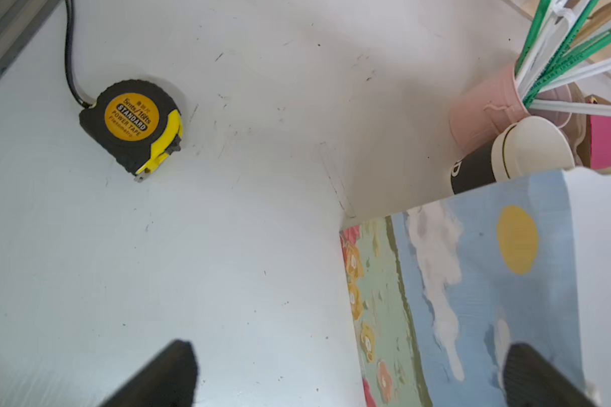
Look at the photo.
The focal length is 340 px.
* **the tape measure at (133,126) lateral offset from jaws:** left by 19.0 cm
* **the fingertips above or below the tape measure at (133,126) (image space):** below
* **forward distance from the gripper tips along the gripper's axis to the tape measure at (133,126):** 22.3 cm
